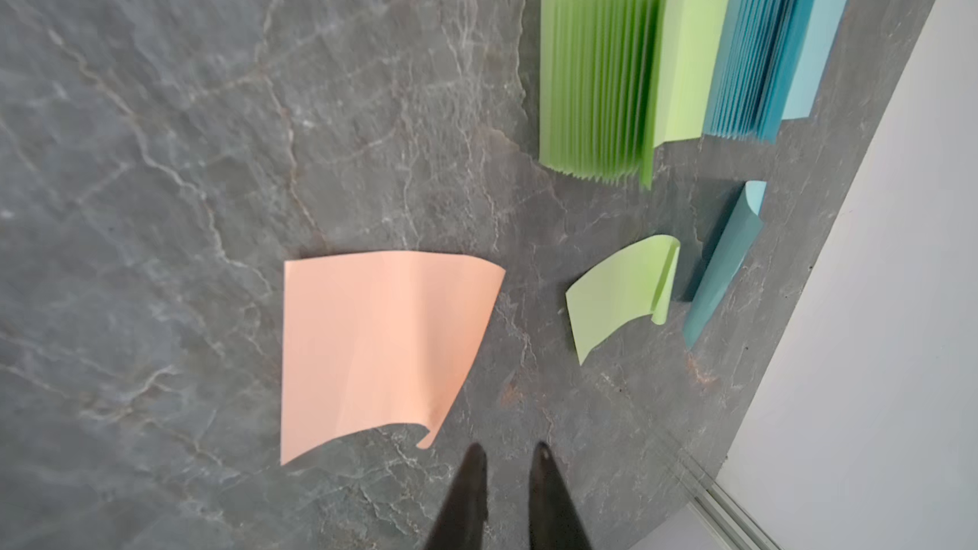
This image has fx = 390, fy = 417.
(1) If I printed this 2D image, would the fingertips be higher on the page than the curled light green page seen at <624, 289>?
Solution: no
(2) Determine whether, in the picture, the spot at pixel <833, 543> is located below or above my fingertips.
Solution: below
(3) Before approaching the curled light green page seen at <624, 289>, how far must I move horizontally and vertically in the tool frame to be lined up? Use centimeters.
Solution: 6.3 to the right, 2.1 down
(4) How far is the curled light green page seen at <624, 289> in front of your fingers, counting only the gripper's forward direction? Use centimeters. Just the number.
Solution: 11.3
